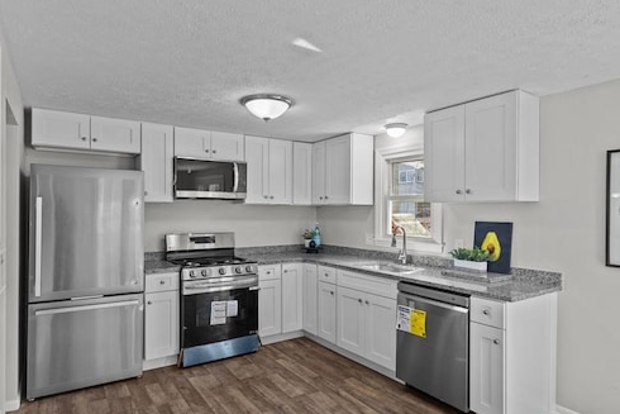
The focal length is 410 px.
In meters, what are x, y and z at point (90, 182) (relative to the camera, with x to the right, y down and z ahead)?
(-1.75, -0.19, 3.18)

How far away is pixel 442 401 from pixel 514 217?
150cm

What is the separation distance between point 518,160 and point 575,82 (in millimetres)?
584

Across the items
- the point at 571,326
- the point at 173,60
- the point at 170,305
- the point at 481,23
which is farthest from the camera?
the point at 170,305

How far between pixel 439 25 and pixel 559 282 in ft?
6.77

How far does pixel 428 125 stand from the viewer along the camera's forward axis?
3.49 m

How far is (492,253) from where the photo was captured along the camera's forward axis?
3.32 m

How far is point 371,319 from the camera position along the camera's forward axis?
11.7 ft

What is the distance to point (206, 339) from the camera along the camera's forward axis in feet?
12.2

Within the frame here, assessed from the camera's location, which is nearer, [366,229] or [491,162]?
[491,162]

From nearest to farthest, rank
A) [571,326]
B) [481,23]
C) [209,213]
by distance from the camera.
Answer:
[481,23]
[571,326]
[209,213]

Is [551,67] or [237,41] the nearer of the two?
[237,41]

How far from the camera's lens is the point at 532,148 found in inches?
118

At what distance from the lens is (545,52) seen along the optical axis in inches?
87.9

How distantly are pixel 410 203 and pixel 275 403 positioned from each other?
2.32m

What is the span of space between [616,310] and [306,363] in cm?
240

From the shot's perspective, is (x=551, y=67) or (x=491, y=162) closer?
(x=551, y=67)

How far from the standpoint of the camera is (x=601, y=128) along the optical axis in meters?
2.74

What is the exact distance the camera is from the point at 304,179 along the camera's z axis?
4.87m

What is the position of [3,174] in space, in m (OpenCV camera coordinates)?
(-1.52, -0.16, 1.96)

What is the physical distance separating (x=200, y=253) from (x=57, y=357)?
1.68 metres

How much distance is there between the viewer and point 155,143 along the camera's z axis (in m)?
3.84

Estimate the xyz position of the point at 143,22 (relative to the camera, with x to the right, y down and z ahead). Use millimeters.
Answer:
(-766, -847, 1851)
